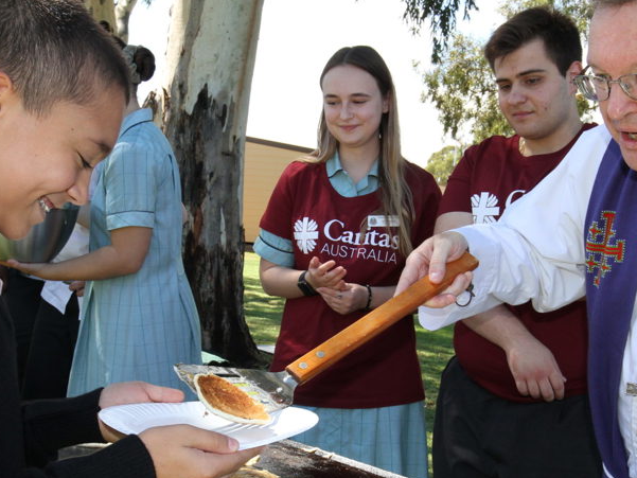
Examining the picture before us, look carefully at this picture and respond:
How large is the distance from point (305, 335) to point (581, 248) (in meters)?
1.45

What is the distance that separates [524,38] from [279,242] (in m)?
1.32

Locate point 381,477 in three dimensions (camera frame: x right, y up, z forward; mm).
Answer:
(169, -644, 2368)

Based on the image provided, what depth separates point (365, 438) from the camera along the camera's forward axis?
3.58 meters

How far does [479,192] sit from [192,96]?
4.30 meters

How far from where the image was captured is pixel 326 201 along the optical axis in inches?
149

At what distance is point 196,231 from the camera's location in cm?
779

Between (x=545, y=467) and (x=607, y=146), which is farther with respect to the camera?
(x=545, y=467)

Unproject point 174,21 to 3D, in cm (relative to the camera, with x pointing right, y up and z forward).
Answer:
(-115, 173, 724)

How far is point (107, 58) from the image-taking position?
1646 mm

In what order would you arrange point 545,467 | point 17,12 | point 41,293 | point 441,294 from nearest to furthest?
1. point 17,12
2. point 441,294
3. point 545,467
4. point 41,293

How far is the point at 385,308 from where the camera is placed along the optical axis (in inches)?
87.5

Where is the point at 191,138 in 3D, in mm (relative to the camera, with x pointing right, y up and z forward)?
(-1036, 816, 7345)

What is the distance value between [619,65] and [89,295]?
248 centimetres

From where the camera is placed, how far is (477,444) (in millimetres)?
3087

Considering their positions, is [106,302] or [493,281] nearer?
[493,281]

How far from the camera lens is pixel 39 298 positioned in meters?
4.34

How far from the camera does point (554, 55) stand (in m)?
3.29

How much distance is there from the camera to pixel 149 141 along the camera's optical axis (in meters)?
3.54

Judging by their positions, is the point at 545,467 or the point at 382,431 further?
the point at 382,431

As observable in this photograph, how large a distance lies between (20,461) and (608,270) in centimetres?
152

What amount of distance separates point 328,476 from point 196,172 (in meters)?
5.28

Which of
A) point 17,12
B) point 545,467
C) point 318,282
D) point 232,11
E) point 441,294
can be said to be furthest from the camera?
point 232,11
